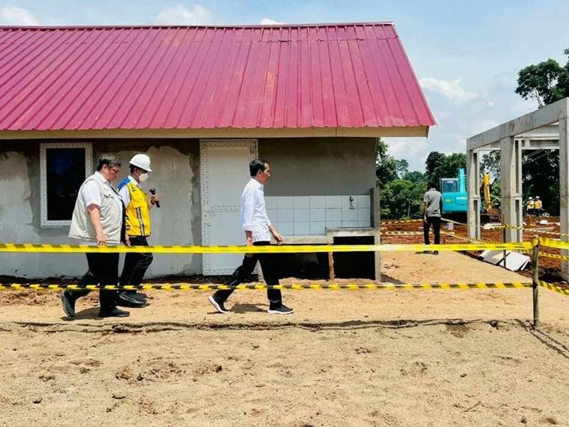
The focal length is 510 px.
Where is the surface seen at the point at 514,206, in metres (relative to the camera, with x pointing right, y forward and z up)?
(5.52, 12.04, 0.17)

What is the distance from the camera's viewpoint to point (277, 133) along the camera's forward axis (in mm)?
7914

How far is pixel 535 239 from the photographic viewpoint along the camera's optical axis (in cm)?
529

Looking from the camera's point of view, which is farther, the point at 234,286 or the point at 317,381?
the point at 234,286

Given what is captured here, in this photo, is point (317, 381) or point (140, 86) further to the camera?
point (140, 86)

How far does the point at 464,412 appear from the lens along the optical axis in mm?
3389

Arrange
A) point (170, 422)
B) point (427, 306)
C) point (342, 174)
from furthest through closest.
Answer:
point (342, 174), point (427, 306), point (170, 422)

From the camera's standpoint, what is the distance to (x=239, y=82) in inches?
370

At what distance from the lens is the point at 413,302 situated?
672 centimetres

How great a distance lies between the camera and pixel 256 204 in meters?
5.72

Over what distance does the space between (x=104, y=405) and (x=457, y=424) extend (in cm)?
237

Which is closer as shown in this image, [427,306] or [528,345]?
[528,345]

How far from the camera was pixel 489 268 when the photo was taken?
415 inches

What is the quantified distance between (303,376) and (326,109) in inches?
203

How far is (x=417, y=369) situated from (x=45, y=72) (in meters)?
9.18

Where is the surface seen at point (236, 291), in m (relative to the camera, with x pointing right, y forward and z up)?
(-0.71, 7.54, -1.14)

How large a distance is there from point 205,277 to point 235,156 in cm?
207

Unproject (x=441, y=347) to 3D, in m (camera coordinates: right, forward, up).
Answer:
(1.44, 4.64, -1.23)

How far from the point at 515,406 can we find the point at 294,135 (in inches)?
210

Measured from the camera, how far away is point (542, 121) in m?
9.95

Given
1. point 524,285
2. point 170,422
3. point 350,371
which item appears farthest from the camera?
point 524,285

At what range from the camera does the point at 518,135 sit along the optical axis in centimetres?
1215

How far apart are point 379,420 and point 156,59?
9.15 metres
